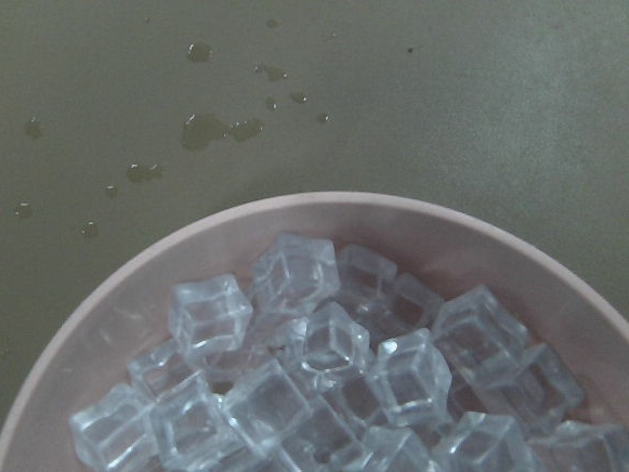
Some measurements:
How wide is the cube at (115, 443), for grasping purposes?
That'd be about 3.0 centimetres.
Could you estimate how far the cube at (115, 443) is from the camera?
17.2 centimetres from the camera.
